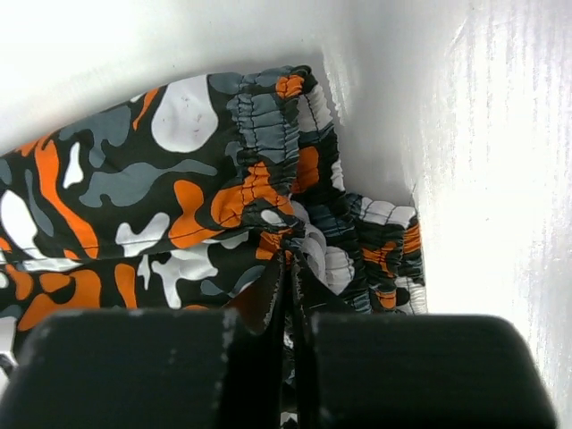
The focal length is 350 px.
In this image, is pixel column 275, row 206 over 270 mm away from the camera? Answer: No
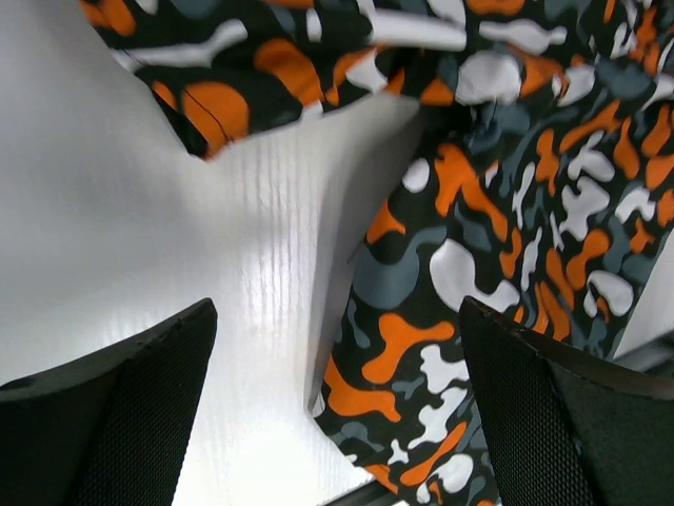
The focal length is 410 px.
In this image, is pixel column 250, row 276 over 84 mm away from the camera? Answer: Yes
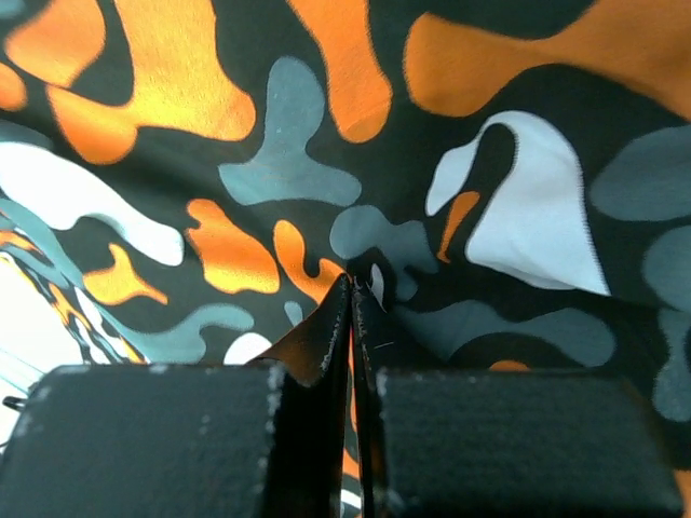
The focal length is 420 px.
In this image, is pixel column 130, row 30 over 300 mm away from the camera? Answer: No
